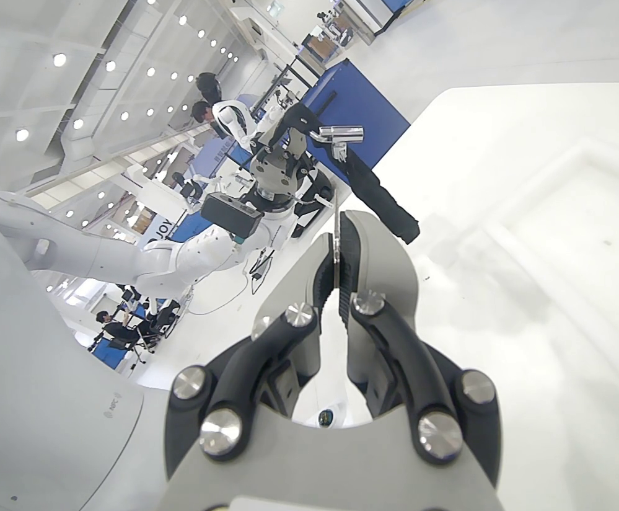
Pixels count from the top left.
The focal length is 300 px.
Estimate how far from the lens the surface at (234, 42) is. around 5820 mm
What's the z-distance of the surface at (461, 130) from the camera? around 581 mm
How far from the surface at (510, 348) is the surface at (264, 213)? around 361 mm
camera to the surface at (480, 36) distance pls around 2108 mm
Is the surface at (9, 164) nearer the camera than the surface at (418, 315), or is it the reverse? the surface at (418, 315)
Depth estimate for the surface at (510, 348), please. around 307 mm
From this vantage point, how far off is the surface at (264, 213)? around 465 mm
